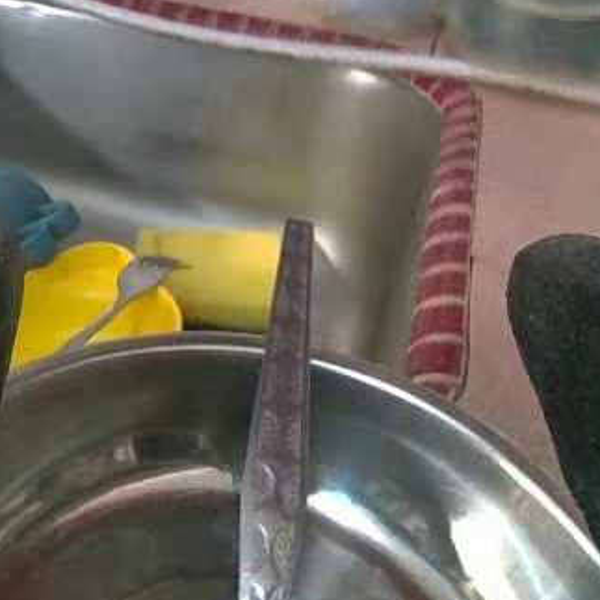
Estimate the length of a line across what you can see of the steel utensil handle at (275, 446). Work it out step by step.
True size ≈ 1.2 cm
Endpoints: (248, 445), (307, 448)
Size in pixels = √((307 - 248)² + (448 - 445)²) = 59 px
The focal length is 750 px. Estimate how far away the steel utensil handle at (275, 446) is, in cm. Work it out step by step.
Depth = focal length · true size / size in pixels = 750 · 1.2 / 59 = 15.3 cm
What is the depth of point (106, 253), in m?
0.410
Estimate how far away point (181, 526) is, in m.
0.164
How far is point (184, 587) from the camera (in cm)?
15.6
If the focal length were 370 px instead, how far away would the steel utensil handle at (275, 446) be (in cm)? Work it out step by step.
Depth = focal length · true size / size in pixels = 370 · 1.2 / 59 = 7.5 cm
